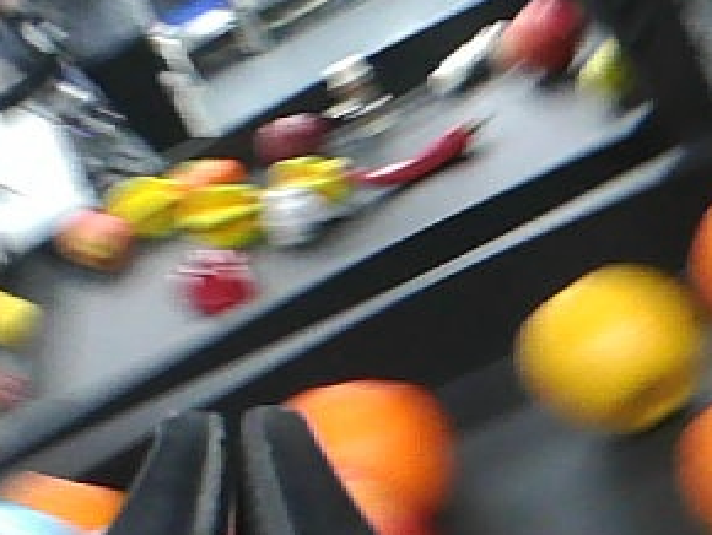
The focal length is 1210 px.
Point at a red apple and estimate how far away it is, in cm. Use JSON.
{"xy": [541, 38], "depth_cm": 132.8}
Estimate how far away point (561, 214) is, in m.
0.817
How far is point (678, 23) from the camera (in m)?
0.793
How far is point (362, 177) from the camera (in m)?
1.292
